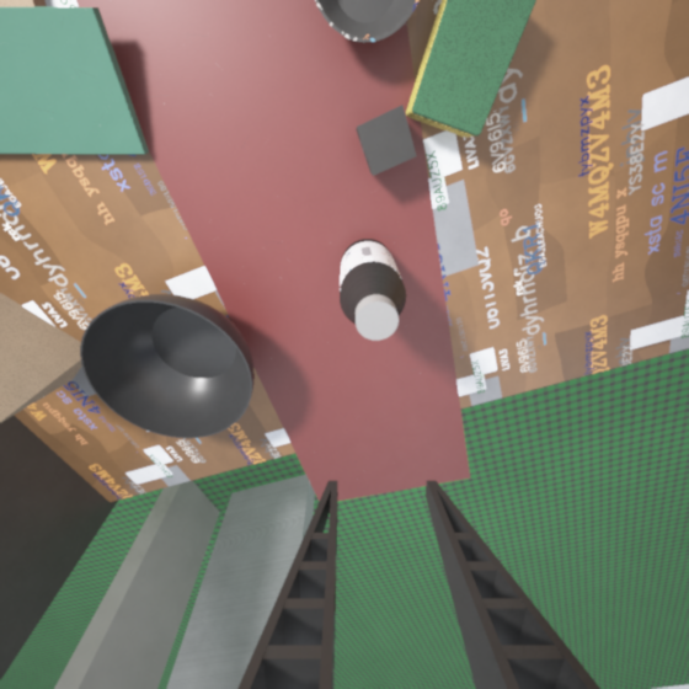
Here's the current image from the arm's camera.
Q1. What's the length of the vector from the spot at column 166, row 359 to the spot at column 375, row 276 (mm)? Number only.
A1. 295

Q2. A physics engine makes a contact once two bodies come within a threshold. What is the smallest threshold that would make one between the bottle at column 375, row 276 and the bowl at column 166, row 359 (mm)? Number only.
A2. 111

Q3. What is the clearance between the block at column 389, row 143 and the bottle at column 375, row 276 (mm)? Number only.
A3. 59

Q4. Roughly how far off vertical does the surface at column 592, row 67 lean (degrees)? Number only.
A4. 90

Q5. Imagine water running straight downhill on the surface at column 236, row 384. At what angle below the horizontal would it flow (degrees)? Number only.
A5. 54

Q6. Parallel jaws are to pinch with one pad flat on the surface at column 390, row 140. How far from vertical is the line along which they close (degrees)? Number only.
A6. 0

